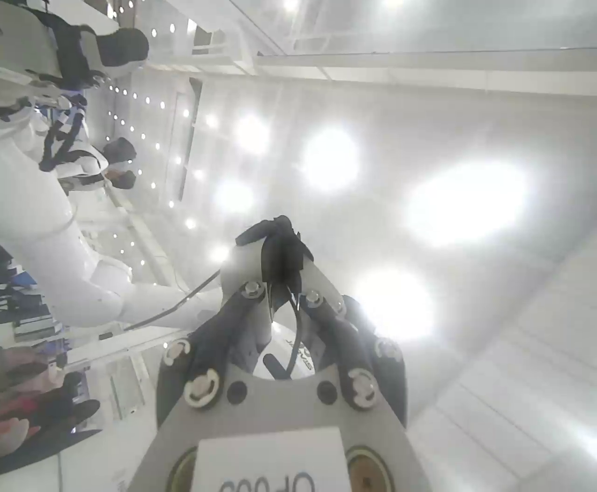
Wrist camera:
the point at 106,119 distance from viewpoint: 6.14 meters
depth at the point at 324,230: 4.10 meters
depth to the point at 276,157: 4.54 meters
viewer distance to the point at 515,476: 3.07 meters
